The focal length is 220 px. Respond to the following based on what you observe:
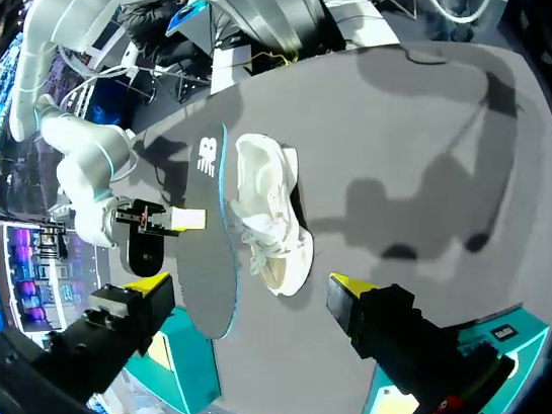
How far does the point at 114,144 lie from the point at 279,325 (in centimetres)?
49.7

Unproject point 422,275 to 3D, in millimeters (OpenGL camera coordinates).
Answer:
(260, -122, -298)

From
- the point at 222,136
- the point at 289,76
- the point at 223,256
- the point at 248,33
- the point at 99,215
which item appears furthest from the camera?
the point at 248,33

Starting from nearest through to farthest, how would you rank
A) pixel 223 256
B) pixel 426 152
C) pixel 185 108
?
1. pixel 223 256
2. pixel 426 152
3. pixel 185 108

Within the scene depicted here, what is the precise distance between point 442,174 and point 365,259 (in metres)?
0.21

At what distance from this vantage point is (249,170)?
375 millimetres

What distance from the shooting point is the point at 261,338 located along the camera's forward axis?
1.354 feet

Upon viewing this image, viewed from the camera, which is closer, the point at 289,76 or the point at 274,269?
the point at 274,269

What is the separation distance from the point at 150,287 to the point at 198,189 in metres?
0.17

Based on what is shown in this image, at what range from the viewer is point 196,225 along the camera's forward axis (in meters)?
0.23

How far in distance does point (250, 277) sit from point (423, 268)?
1.130ft

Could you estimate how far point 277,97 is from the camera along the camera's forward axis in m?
0.45

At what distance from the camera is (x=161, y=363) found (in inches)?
21.56

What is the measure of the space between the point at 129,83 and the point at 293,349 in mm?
3068

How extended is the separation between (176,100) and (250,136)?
1885 mm

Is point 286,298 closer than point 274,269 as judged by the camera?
No

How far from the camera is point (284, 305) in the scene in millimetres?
400

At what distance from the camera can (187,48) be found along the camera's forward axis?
1045 millimetres

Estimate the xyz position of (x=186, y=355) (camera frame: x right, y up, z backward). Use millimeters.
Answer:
(-199, -351, -379)

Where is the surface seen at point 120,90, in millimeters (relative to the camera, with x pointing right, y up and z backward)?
(-1881, 1425, -1811)

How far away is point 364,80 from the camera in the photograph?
36.5cm

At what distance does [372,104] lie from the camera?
14.09 inches
